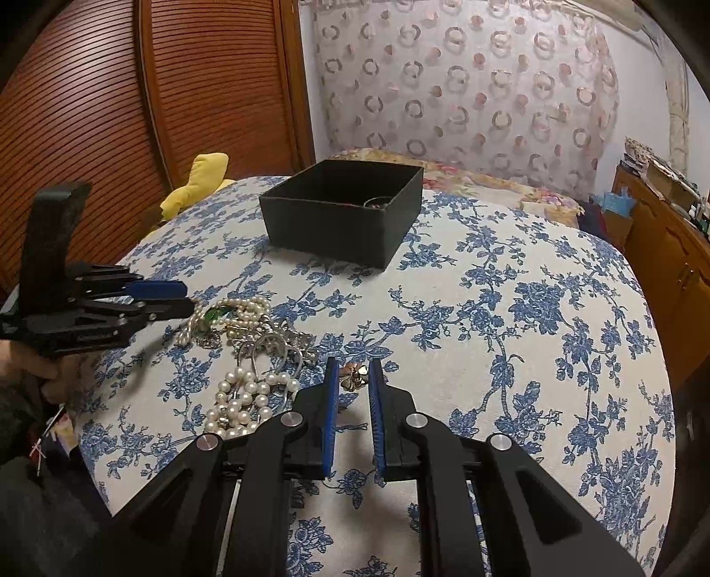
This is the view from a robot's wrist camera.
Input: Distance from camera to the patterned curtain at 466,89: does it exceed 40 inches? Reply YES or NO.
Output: YES
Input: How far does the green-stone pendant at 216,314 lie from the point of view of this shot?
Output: About 8.2 inches.
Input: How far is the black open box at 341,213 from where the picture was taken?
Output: Somewhere near 8.2 inches.
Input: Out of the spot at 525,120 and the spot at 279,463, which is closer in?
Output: The spot at 279,463 is nearer.
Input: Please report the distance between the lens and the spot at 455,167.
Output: I'd say 70.9 inches.
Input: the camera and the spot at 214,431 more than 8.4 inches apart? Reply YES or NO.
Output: NO
